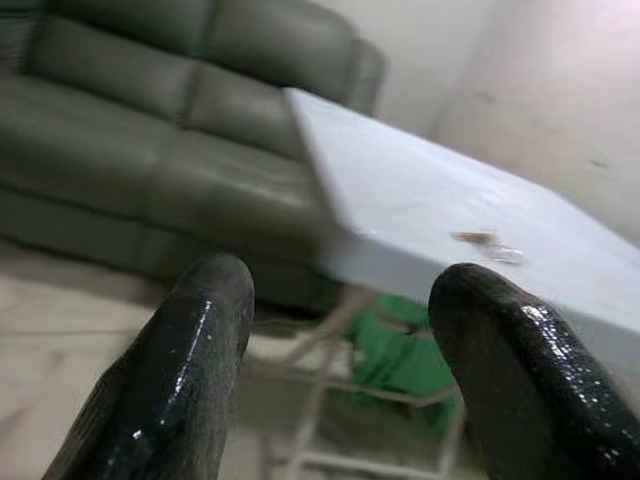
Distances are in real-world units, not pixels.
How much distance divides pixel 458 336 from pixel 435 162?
0.78m

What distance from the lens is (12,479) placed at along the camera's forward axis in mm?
838

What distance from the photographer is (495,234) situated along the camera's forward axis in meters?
0.56

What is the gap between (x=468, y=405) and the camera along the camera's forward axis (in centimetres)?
8.6

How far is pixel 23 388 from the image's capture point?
3.040 feet

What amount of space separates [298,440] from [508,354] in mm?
875

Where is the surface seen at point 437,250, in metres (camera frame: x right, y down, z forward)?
(0.105, 0.010, 0.410)

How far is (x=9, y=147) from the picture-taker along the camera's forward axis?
3.292 feet

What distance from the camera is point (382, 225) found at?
0.42 m

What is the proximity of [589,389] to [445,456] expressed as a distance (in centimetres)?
102.7

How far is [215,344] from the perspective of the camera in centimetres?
6.7

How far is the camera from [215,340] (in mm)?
67

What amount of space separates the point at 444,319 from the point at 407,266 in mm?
279

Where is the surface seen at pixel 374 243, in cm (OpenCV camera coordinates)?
(4.4, 0.3, 36.9)

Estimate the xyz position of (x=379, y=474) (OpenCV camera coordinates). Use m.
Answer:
(0.138, 0.549, 1.066)

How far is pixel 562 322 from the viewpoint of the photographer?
7.3cm

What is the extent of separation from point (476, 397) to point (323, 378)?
32.40 inches

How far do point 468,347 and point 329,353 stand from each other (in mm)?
805
